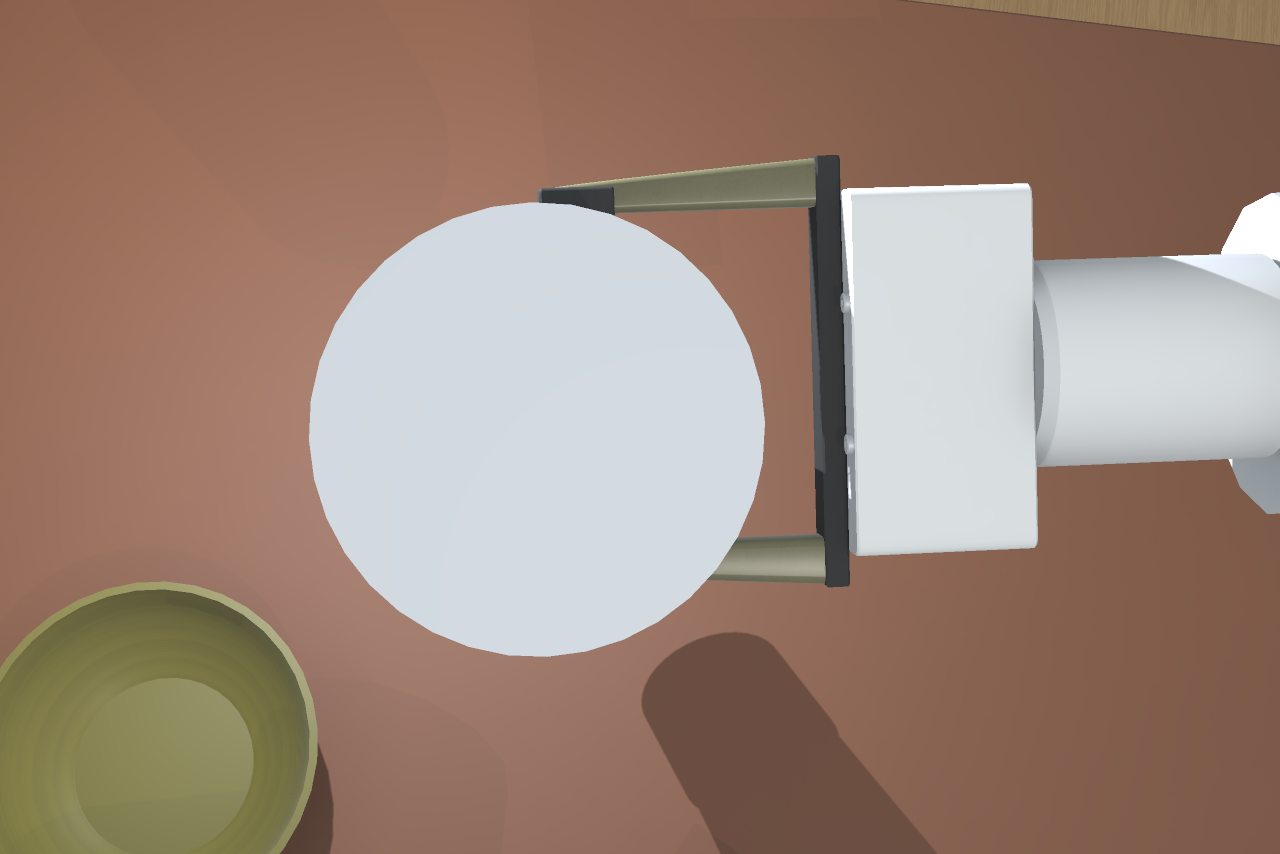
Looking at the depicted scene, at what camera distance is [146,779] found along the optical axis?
2.422 feet

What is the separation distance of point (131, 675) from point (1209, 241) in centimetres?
46.0

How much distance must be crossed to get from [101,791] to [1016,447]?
0.412m

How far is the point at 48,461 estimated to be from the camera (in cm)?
78.5

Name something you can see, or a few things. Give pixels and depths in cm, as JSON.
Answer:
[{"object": "bottle", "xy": [536, 429], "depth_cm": 33.0}]

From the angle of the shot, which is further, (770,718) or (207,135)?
(207,135)

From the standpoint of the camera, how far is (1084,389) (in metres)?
0.467

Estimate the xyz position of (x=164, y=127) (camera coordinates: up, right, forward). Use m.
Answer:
(0.126, -0.200, 0.833)

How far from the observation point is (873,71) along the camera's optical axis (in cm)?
83.4

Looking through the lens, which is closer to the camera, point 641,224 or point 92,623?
point 92,623

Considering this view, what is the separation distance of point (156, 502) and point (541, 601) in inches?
18.84

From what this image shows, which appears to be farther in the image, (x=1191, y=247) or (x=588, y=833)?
(x=1191, y=247)

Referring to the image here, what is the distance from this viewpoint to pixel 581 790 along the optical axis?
2.418ft

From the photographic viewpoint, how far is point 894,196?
18.46 inches

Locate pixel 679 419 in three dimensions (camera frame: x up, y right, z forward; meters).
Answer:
(0.001, 0.007, 0.332)

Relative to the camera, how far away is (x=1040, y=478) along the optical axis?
0.773 metres

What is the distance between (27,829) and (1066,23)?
0.527 meters

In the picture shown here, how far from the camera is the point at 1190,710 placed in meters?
0.742
